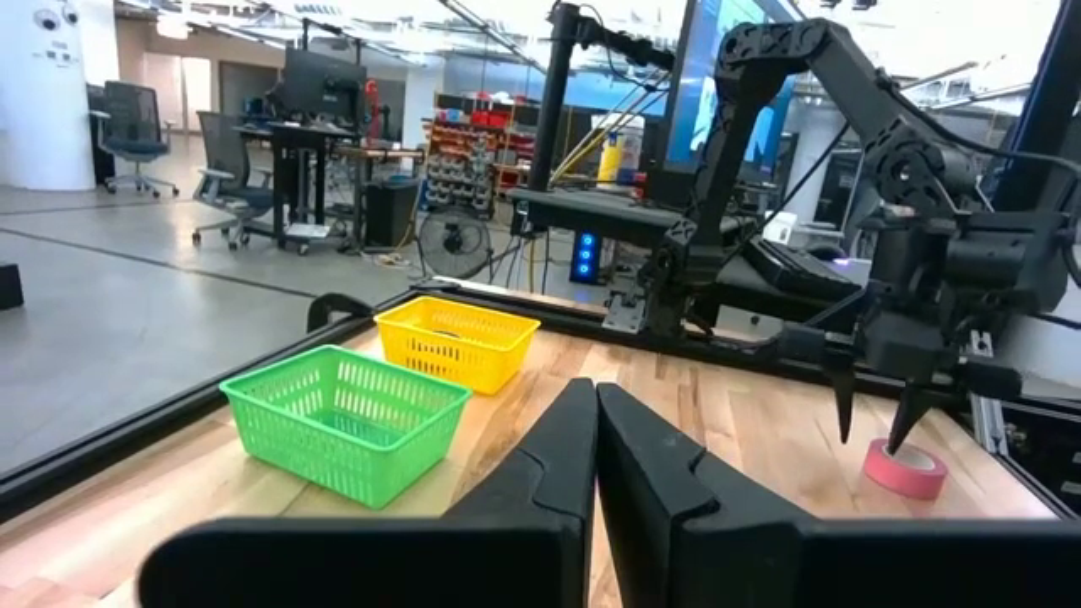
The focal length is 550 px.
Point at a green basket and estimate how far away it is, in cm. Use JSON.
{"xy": [358, 446], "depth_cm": 38.8}
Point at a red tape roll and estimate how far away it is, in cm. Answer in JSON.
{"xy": [909, 472], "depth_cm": 54.1}
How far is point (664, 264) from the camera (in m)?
0.77
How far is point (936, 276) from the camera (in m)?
0.46
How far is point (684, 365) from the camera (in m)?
0.80
